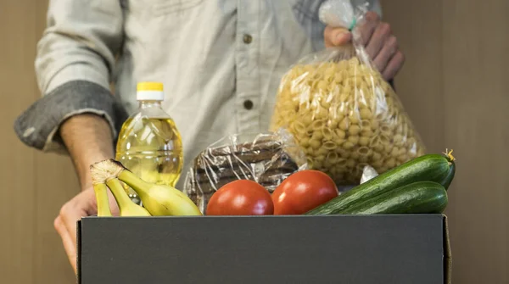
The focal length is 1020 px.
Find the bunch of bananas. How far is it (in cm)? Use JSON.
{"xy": [143, 190], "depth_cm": 114.6}
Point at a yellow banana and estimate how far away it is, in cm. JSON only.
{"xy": [159, 197], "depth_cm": 113.9}
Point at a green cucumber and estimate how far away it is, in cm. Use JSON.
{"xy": [391, 181], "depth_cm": 116.7}
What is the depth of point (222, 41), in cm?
185.6
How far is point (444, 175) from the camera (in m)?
1.20
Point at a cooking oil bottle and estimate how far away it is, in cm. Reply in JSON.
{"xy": [150, 141], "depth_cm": 153.7}
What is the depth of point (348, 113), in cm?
152.0
